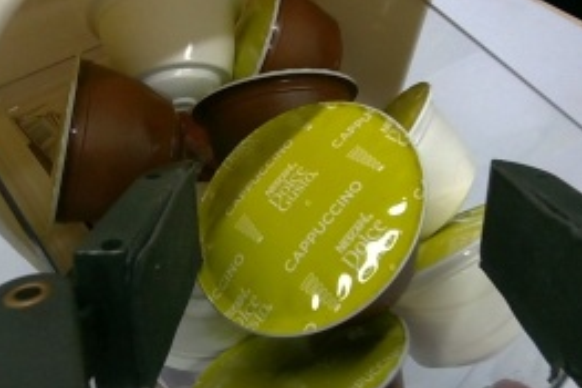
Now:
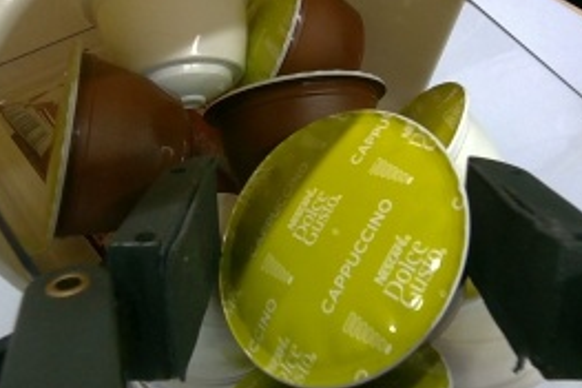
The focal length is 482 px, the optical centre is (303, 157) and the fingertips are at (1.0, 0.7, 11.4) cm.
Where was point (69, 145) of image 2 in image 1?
[67, 139]
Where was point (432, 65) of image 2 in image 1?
[405, 67]
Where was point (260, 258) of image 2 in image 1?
[235, 217]
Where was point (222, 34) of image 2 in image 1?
[210, 42]
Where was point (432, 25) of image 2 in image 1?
[404, 31]
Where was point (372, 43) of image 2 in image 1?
[351, 48]
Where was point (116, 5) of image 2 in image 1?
[115, 18]
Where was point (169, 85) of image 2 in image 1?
[162, 88]
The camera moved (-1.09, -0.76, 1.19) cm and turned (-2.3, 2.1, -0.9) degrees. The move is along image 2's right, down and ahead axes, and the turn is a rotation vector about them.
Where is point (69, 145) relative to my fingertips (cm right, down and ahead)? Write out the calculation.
Match in image 1: (67, 139)
Lens distortion: small
Corrected for the turn = (67, 139) rotated by (2.3, -2.1, 0.9) degrees = (45, 115)
Disparity in y = 115 - 145 = -30 px
Pixels from centre = 115 - 157 = -42 px
Depth = (focal length × move down - pixels from centre × move ahead) / disparity = (482 × (-0.76) - (-42) × 1.19) / (-30) = (-366.32 - (-49.98)) / (-30) = -316.34 / (-30) = 10.5 cm
Right of the camera = (x - centre x) × depth / focal length = (69 - 303) × 10.5 / 482 = -5.1 cm
Down from the camera = (y - centre y) × depth / focal length = (145 - 157) × 10.5 / 482 = -0.3 cm
Offset = (right, down, depth) - fingertips = (-5.1, -0.3, 10.5) - (1.0, 0.7, 11.4) = (-6.1, -1.0, -0.9) cm
Would closing now pinch that exact spot? no
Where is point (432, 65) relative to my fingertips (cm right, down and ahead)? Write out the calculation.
Match in image 1: (405, 67)
Lens distortion: small
Corrected for the turn = (405, 67) rotated by (2.3, -2.1, 0.9) degrees = (389, 49)
Disparity in x = 389 - 432 = -43 px
Pixels from centre = 389 - 303 = 86 px
Depth = (focal length × move right - pixels from centre × move ahead) / disparity = (482 × (-1.09) - 86 × 1.19) / (-43) = (-525.38 - 102.34) / (-43) = -627.72 / (-43) = 14.6 cm
Right of the camera = (x - centre x) × depth / focal length = (432 - 303) × 14.6 / 482 = 3.9 cm
Down from the camera = (y - centre y) × depth / focal length = (65 - 157) × 14.6 / 482 = -2.8 cm
Offset = (right, down, depth) - fingertips = (3.9, -2.8, 14.6) - (1.0, 0.7, 11.4) = (2.9, -3.5, 3.2) cm
Would closing now pinch that exact spot? no
